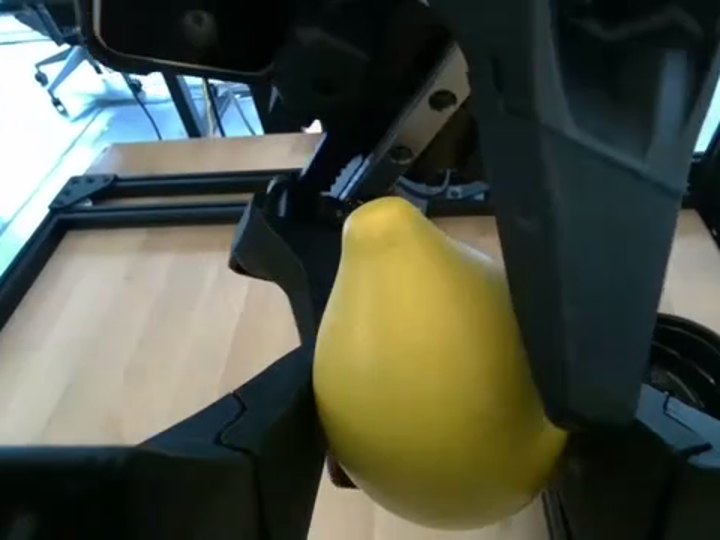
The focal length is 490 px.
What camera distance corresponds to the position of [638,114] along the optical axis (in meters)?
0.069

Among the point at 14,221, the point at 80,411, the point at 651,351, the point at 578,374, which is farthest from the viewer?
the point at 14,221

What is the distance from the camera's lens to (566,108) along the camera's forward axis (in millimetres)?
63

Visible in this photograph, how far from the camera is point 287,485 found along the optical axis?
7.3 cm

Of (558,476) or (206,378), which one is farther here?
(206,378)

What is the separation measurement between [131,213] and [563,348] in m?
0.609

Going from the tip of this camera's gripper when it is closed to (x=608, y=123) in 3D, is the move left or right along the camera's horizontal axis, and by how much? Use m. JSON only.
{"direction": "right", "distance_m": 0.018}

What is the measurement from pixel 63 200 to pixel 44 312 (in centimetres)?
16.1

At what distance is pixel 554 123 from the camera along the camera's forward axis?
6.2 centimetres

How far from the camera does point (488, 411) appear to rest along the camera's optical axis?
0.071 metres

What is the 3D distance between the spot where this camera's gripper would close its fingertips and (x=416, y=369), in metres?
0.039

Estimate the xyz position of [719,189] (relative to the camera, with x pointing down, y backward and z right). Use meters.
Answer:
(-0.084, -0.479, 0.375)

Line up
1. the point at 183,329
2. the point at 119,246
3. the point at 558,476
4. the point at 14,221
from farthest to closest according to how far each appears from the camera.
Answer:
the point at 14,221, the point at 119,246, the point at 183,329, the point at 558,476

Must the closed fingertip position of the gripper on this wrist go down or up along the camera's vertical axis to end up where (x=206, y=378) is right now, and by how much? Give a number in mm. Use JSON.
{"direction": "down", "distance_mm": 77}

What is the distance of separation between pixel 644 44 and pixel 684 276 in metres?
0.461

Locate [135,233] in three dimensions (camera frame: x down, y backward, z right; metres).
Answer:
(-0.043, -0.586, -0.262)

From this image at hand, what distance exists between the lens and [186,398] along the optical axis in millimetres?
429

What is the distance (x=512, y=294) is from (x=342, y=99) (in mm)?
89

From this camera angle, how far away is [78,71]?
2.962 metres

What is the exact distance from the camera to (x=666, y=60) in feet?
0.236

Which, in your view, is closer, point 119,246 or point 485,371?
point 485,371

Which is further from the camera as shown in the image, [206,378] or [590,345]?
[206,378]

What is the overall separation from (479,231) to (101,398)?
397 mm

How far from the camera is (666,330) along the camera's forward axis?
1.181 feet

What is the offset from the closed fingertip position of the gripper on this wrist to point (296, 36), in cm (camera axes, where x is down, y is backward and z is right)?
(-7.8, -1.4, -3.3)

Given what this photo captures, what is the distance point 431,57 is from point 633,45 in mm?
60

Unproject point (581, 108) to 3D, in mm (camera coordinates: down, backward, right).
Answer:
(-22, -64, 30)
